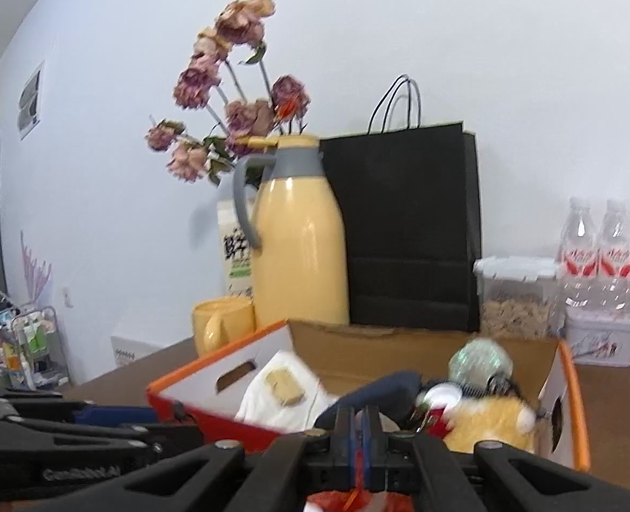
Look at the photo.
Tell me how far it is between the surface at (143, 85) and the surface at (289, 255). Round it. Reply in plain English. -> The vector from the surface at (143, 85) to the surface at (289, 255) has a length of 90 centimeters.
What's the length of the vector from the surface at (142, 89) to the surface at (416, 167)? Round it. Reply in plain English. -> The vector from the surface at (142, 89) to the surface at (416, 167) has a length of 92 centimeters.
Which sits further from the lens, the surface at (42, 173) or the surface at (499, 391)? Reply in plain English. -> Given the surface at (499, 391) and the surface at (42, 173), the farther one from the lens is the surface at (42, 173).
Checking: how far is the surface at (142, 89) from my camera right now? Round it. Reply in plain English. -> The distance from the camera to the surface at (142, 89) comes out to 107 centimeters.
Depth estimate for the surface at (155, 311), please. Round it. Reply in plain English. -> The estimated depth of the surface at (155, 311) from the camera is 113 centimeters.
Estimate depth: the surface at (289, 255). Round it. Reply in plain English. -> The photo places the surface at (289, 255) at a depth of 53 centimeters.
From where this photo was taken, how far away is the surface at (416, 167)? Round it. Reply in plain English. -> The photo places the surface at (416, 167) at a depth of 56 centimeters.
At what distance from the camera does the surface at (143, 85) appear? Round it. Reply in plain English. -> From the viewpoint of this photo, the surface at (143, 85) is 106 centimeters away.
